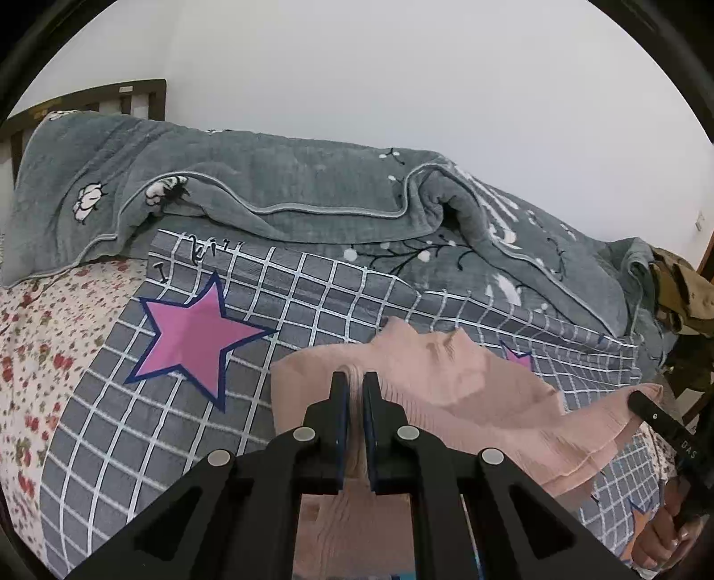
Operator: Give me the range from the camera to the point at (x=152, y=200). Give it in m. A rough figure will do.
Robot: It's about 0.28 m away.
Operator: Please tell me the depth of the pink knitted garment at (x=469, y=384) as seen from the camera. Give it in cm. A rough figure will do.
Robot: Approximately 33 cm.
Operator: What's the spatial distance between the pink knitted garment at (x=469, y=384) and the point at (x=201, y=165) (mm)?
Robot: That's roughly 503 mm.
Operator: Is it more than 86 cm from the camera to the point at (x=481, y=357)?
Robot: no
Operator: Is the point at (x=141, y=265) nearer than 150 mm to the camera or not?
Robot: no
